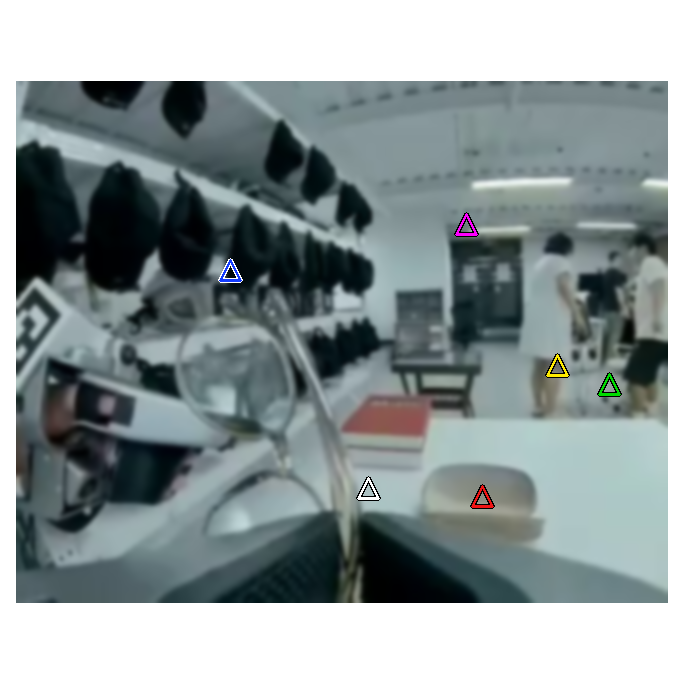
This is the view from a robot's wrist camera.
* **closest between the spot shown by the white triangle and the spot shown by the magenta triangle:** the spot shown by the white triangle
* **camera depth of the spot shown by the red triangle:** 0.4 m
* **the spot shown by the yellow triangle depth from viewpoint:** 2.3 m
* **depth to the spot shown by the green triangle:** 2.9 m
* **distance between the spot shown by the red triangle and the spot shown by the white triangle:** 0.2 m
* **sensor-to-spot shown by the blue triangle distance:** 0.9 m
